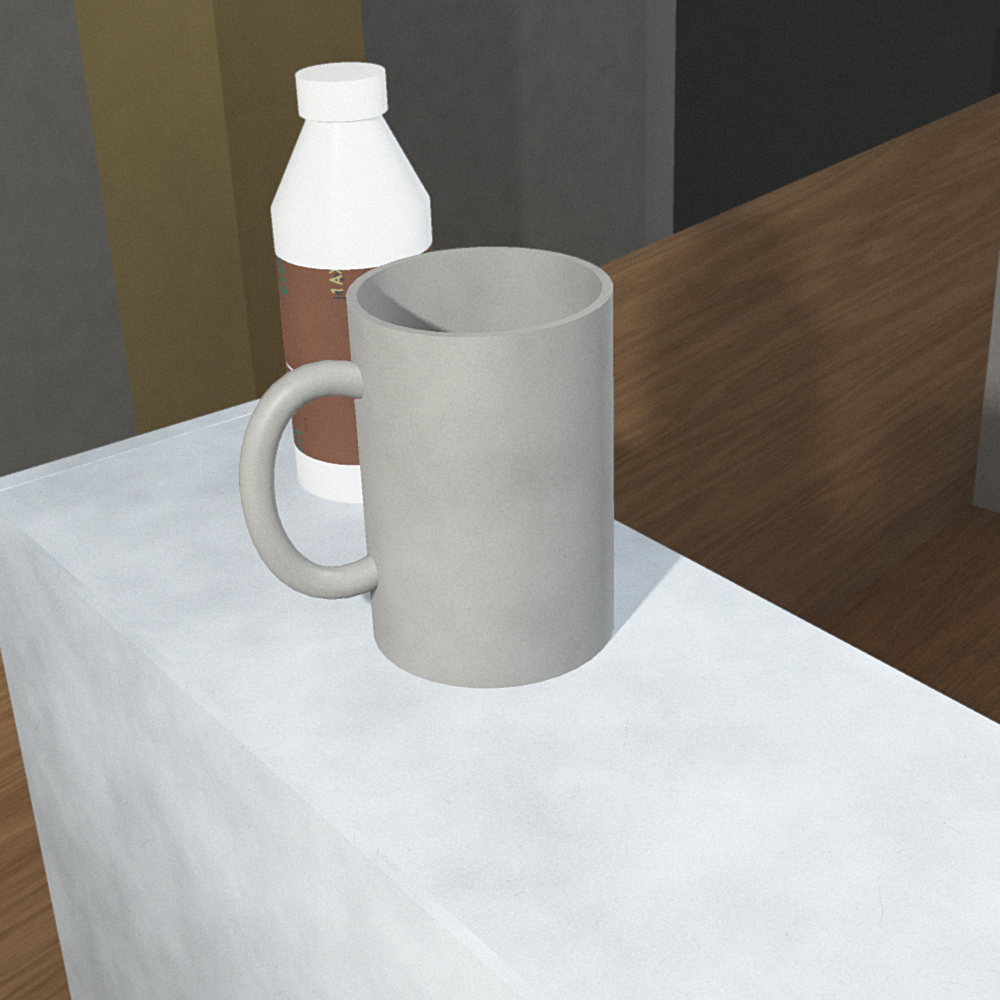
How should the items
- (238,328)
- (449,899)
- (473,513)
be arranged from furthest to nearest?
1. (238,328)
2. (473,513)
3. (449,899)

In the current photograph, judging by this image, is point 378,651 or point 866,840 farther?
point 378,651

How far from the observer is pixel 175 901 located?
0.555 meters

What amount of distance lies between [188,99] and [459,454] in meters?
1.404

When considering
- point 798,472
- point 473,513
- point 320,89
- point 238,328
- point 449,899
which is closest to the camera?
point 449,899

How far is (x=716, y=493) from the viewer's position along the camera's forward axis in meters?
1.389

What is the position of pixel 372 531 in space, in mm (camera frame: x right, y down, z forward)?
(-37, 9, 481)

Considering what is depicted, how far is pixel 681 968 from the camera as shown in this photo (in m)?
0.374

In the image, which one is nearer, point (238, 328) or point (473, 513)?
point (473, 513)

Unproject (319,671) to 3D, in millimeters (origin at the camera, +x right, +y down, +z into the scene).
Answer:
(-54, 52, 491)

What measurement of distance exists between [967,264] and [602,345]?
1.287 metres

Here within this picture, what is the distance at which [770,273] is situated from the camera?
1.358m

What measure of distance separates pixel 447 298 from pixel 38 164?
3.038 meters

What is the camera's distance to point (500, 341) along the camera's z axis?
16.99 inches

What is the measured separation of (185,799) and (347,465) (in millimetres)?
135

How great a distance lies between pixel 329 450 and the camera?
58.4 centimetres

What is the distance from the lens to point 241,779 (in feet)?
1.538

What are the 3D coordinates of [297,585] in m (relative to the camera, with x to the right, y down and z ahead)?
(-0.059, 0.025, 0.478)

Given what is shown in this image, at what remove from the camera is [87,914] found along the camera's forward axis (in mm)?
654

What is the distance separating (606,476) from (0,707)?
1.673 feet

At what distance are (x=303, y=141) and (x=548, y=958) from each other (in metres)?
0.295

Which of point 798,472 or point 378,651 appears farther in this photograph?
point 798,472

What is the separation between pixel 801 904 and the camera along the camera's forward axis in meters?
0.392
